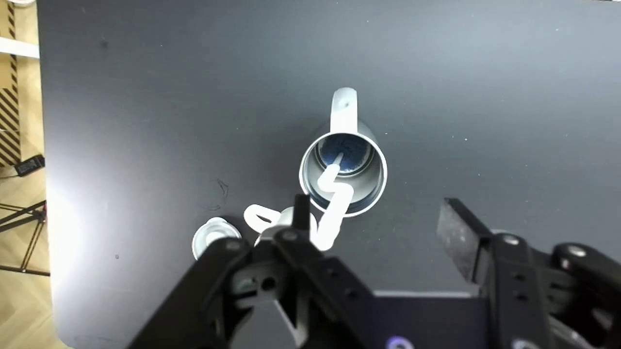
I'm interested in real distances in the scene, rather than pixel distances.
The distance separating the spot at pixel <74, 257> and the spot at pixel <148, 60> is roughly 15 inches.
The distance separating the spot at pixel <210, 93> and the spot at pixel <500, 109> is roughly 18 inches.
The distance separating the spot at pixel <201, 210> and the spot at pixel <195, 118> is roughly 6 inches.
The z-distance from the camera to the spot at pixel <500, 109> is 21 inches.
